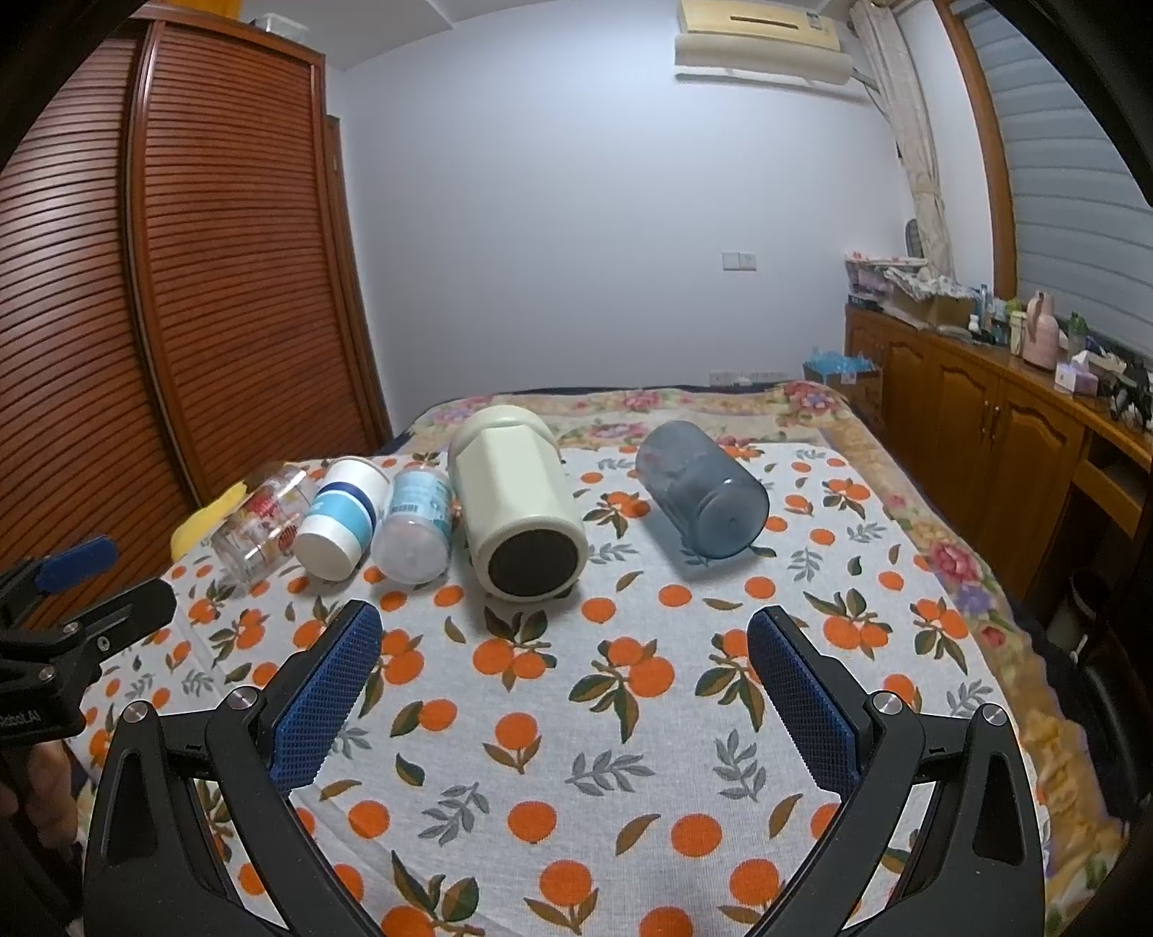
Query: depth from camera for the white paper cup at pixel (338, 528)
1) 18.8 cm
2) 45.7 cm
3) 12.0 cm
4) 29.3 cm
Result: 4
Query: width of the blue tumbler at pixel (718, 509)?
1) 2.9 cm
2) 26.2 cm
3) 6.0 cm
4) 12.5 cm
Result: 3
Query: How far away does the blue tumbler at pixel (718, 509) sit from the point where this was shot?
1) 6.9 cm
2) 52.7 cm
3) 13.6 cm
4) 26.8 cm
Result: 4
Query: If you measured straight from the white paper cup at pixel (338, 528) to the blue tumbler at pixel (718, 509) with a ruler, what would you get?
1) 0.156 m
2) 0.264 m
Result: 2
